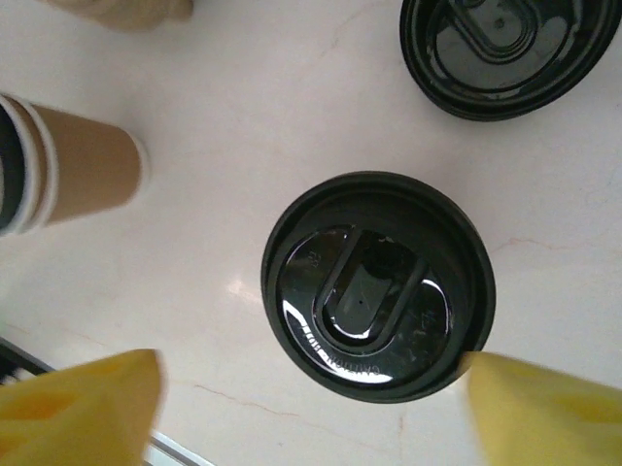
Question: Where does the round black lid at pixel (17, 172) sit, left or right, with respect to the gripper?
Answer: left

Question: What's the approach-axis offset to the round black lid at pixel (17, 172) from the fingertips, in inches?
Answer: 4.6

